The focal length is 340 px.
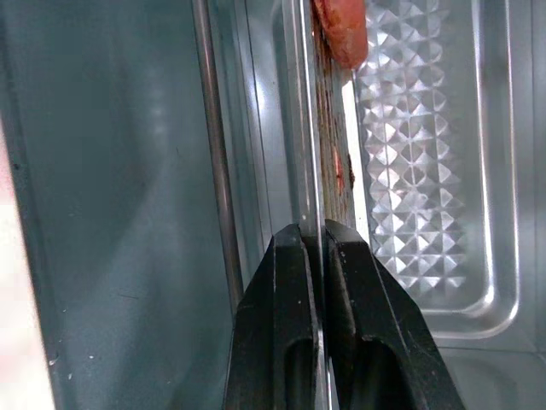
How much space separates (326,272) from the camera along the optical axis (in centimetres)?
7.8

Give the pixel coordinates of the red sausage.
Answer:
(341, 29)

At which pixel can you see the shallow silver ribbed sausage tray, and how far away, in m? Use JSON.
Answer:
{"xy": [426, 171], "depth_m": 0.203}

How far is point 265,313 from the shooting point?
6.2 centimetres

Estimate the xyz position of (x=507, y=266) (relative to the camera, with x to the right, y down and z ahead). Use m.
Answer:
(0.139, 0.036, 0.193)

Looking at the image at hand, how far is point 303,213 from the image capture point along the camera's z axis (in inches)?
3.13

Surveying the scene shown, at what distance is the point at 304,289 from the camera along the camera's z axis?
0.215 ft

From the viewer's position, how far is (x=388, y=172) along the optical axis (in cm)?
20.6

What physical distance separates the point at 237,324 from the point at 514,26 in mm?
210

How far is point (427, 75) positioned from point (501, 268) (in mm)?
122

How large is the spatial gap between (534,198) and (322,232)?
16.3cm

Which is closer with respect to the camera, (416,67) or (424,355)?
(424,355)

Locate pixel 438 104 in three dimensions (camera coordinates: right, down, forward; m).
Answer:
(0.101, -0.059, 0.198)

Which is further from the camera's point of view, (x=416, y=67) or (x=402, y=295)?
(x=416, y=67)

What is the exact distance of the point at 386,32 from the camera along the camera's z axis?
7.70 inches

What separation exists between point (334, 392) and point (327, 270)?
2.9cm

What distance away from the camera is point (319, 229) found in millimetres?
78

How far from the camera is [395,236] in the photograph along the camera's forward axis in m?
0.211
